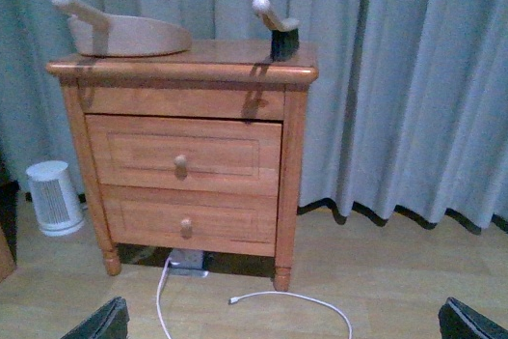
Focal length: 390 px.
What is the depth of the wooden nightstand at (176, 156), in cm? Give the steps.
Real size: about 43.7 cm
Edges: (76, 147), (300, 168)
Apparent size = sqrt((300 - 76)^2 + (168 - 147)^2) = 225 px
Depth = focal length * real size / apparent size = 390 * 43.7 / 225 = 75.7 cm
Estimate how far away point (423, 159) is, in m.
0.959
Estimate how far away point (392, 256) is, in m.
1.049
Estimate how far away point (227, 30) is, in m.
0.855
